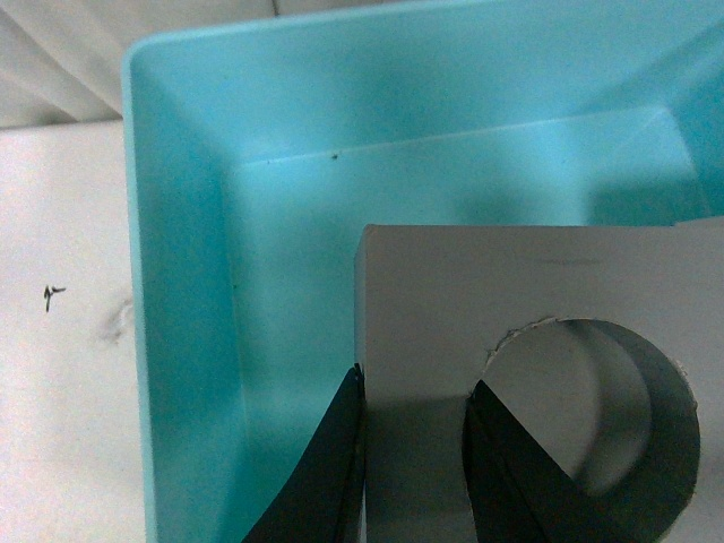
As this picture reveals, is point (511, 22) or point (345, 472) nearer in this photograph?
point (345, 472)

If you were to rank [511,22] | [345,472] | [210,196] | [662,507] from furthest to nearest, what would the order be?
[210,196] → [511,22] → [662,507] → [345,472]

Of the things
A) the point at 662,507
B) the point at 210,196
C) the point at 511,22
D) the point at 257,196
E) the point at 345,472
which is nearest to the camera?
the point at 345,472

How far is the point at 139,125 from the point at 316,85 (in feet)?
0.273

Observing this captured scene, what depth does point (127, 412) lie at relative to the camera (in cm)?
24.6

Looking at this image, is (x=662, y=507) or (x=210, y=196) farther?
(x=210, y=196)

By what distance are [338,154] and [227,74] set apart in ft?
0.299

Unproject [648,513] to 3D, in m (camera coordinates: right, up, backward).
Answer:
(0.062, -0.051, -0.097)

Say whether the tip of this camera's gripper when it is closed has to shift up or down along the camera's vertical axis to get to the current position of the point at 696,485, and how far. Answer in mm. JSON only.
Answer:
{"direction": "down", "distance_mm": 22}

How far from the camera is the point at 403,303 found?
8.8 centimetres

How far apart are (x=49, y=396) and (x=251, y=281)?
129mm

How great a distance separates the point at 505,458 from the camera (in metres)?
0.074

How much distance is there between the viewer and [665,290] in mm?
92

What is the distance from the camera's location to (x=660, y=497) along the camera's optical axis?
0.318 feet

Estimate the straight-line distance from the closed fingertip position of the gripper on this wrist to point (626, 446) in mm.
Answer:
57

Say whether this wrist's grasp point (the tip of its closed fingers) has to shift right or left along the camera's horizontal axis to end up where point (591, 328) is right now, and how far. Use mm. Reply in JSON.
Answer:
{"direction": "right", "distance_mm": 44}

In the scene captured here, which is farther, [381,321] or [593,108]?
[593,108]

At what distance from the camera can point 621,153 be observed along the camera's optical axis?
0.284 m

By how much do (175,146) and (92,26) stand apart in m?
0.064

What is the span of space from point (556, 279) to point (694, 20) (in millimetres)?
219

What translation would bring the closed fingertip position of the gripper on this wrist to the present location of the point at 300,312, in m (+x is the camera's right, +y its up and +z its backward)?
(-0.043, 0.002, -0.152)

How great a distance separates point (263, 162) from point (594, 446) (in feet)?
0.757

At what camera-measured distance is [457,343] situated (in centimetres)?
8.8

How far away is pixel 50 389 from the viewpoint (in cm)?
25.0

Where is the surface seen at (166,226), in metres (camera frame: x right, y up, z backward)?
(-0.080, 0.021, -0.185)

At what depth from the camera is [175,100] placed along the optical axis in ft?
0.668

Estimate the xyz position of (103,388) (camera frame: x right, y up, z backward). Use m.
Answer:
(-0.144, -0.061, -0.249)
